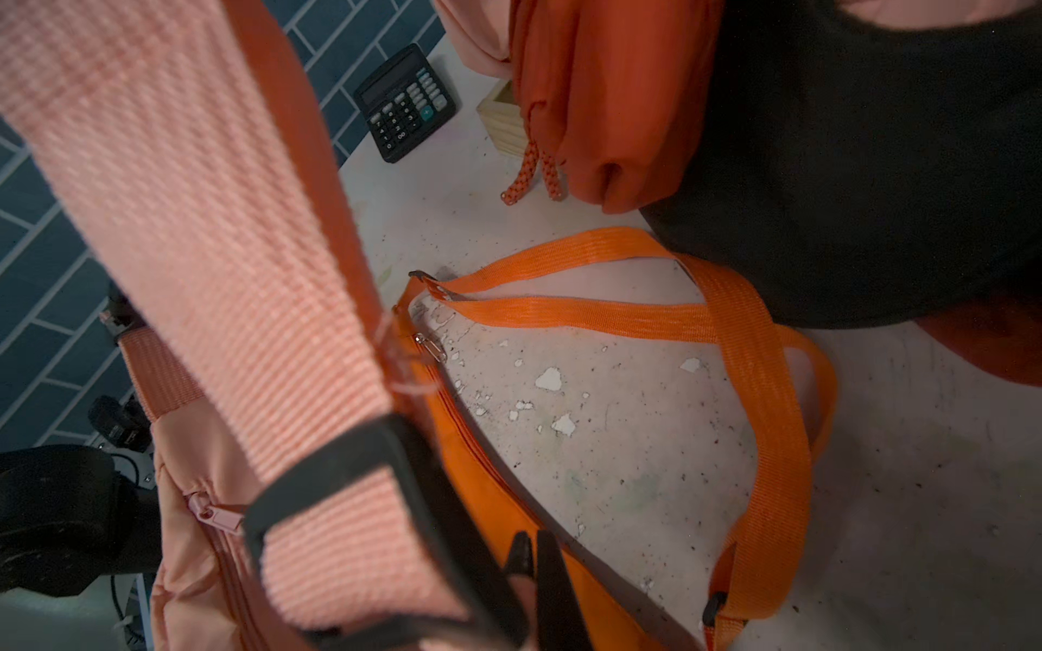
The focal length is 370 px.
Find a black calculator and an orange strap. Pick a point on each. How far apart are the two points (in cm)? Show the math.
Black calculator: at (403, 100), depth ≈ 51.1 cm
Orange strap: at (754, 570), depth ≈ 16.8 cm
Offset in the image plane ≈ 49.3 cm
Depth offset = 51.1 - 16.8 = 34.3 cm
Total distance = sqrt(offset in the image plane^2 + depth offset^2) = sqrt(49.3^2 + 34.3^2) = 60.1 cm
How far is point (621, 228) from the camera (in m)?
0.298
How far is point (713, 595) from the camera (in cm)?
17.8
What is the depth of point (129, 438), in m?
0.429
